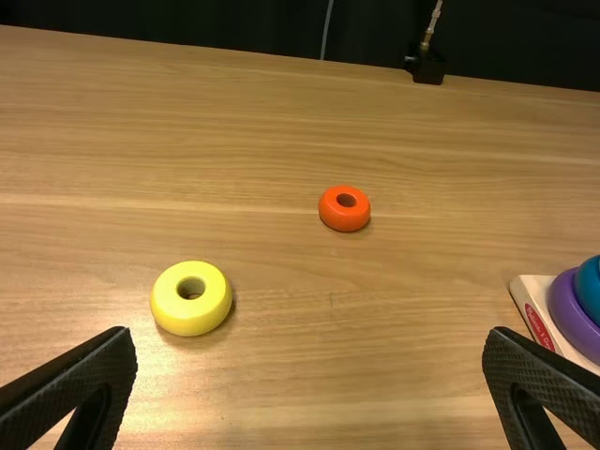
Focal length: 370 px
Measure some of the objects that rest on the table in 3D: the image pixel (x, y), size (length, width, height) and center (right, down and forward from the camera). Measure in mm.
1. yellow ring: [177, 315]; [45, 44, 21]; [-65, 48, 226] mm
2. orange ring: [342, 208]; [40, 38, 20]; [36, -9, 304] mm

